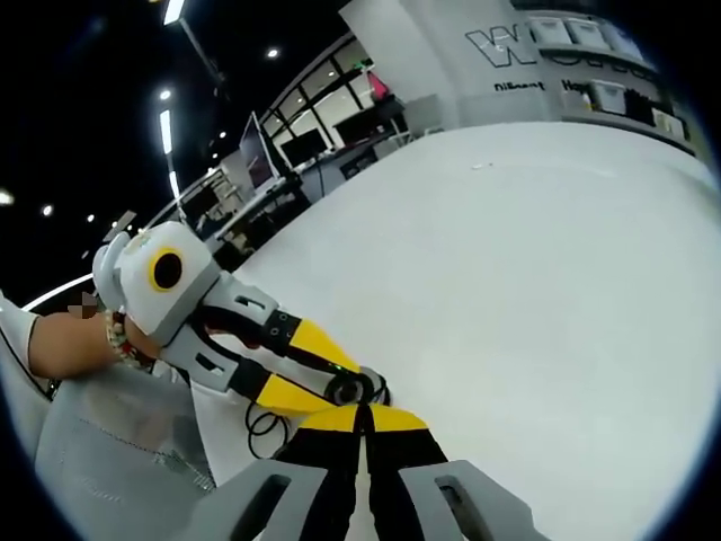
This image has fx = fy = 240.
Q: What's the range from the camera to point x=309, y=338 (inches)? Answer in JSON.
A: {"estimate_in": 5.7}
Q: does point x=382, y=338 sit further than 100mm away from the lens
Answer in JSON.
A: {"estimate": true}
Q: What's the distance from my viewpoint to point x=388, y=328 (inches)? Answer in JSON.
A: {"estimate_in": 7.4}
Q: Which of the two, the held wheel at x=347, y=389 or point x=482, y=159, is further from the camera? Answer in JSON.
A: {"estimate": "point x=482, y=159"}
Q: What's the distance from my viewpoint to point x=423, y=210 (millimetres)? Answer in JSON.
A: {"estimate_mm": 321}
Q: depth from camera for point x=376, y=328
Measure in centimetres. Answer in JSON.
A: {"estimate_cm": 19.3}
